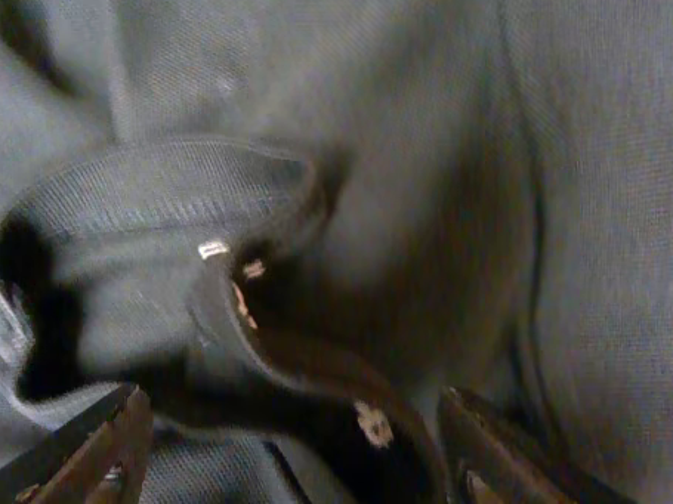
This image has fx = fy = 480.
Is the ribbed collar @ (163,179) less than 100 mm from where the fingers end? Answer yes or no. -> Yes
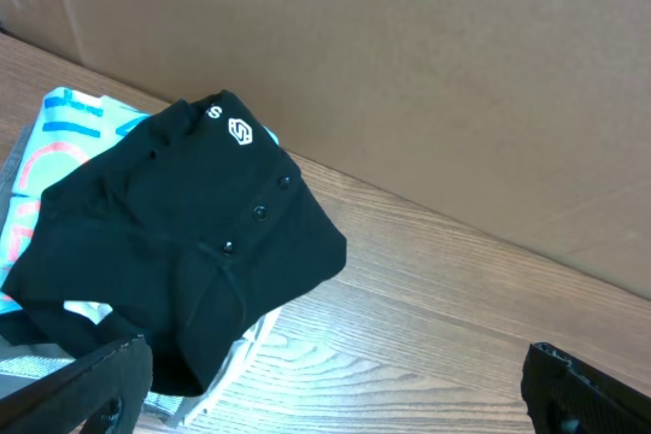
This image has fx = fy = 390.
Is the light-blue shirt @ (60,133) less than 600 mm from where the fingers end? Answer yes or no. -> Yes
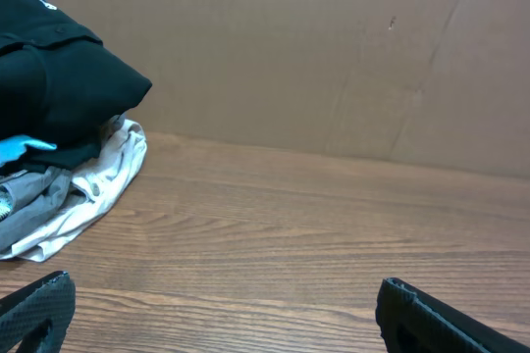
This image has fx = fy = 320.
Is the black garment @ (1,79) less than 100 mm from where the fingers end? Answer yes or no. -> No
